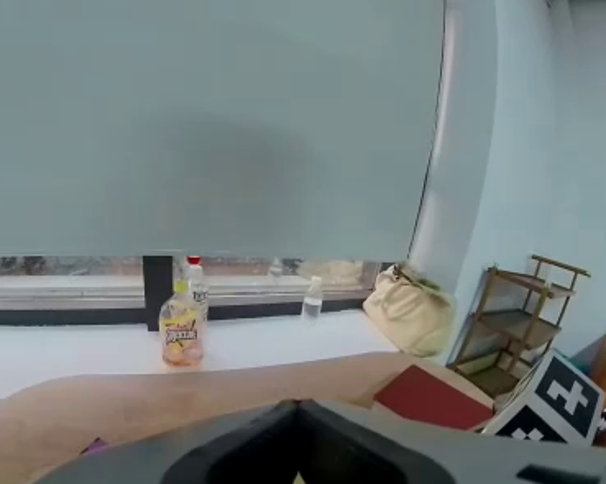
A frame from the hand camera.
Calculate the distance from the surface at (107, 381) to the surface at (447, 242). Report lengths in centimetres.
It comes to 107.6 cm.
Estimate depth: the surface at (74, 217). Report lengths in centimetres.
Maybe 42.8 cm.
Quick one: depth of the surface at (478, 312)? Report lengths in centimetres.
Maybe 93.7 cm.
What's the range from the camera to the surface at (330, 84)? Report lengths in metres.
I'd say 0.659 m.
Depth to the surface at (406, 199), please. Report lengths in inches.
Around 35.8 in.
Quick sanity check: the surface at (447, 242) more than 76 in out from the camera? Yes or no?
No
